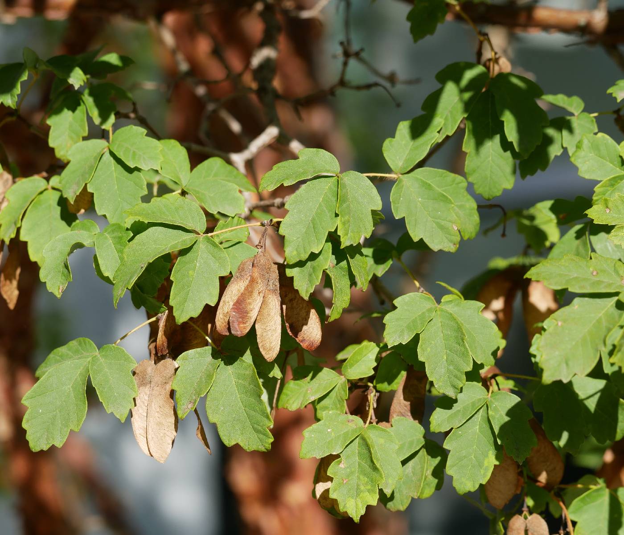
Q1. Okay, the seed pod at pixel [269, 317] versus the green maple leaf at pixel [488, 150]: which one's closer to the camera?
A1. The seed pod is the nearer one.

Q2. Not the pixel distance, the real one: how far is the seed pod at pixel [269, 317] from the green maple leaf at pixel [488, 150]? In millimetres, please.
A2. My estimate is 124 mm.

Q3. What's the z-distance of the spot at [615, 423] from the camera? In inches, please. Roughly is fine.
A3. That's 14 in.

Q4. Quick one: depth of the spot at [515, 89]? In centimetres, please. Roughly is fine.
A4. Looks like 39 cm.

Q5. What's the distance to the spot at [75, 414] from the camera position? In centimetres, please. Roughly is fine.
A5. The depth is 35 cm.

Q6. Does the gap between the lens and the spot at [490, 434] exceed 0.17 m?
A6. yes

